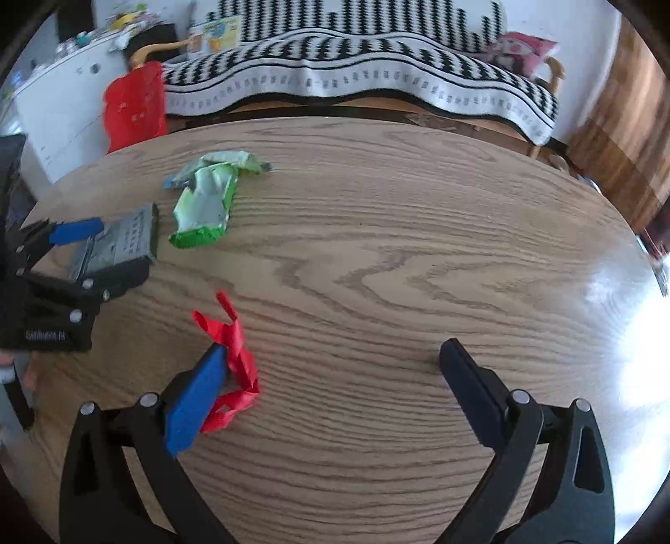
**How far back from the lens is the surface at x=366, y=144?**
~218 millimeters

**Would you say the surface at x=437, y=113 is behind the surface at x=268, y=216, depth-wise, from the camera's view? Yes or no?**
Yes

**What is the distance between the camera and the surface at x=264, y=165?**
~193 millimeters

